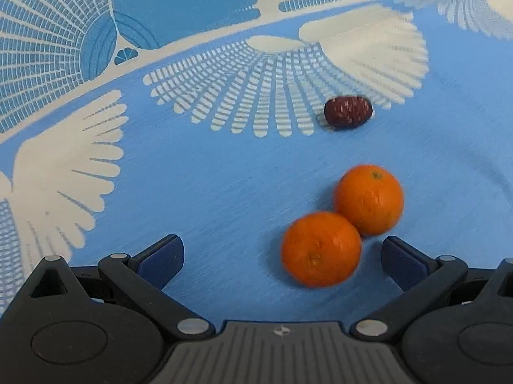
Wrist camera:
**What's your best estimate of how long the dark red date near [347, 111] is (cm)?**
3.3

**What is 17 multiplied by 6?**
102

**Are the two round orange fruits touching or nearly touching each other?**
Yes, they are right next to each other.

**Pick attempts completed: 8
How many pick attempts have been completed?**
8 pick attempts have been completed.

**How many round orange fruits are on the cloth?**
There are two round orange fruits.

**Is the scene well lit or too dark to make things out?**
Well lit

